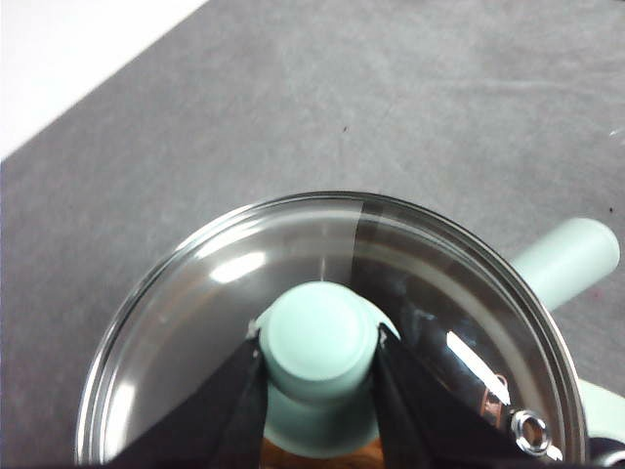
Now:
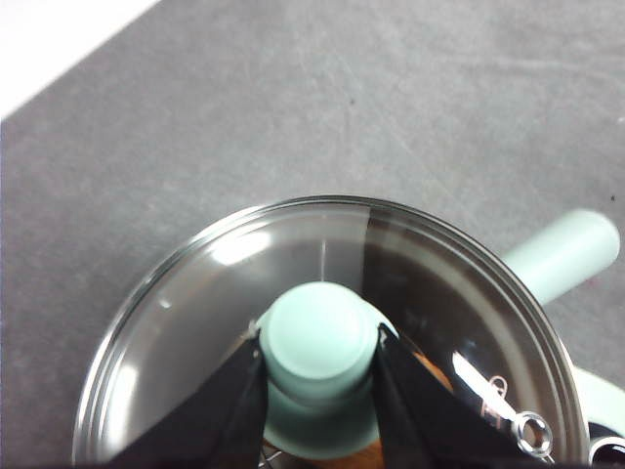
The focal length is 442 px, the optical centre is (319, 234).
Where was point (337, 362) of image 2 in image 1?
moved
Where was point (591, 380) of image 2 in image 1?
[603, 395]
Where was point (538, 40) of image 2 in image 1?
[524, 62]
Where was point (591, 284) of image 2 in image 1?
[595, 296]
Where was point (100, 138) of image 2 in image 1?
[98, 174]
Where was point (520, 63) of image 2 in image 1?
[508, 84]
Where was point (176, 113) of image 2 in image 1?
[173, 147]
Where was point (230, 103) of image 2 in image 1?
[226, 135]
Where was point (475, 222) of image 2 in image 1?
hidden
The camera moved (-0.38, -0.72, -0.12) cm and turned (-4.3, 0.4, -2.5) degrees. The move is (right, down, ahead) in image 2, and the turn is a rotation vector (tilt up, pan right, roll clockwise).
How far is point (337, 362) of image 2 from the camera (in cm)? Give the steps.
Match in image 1: it moved, so can't triangulate
Depth by eye ≈ 10.4 cm
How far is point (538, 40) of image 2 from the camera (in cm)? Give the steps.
Match in image 1: (524, 62)
Lens distortion: small
Corrected for the turn = (524, 62) rotated by (4.3, -0.4, 2.5) degrees = (535, 33)
Disparity in y = 33 - 40 = -7 px, too small to triangulate
Depth by eye ≈ 49.2 cm
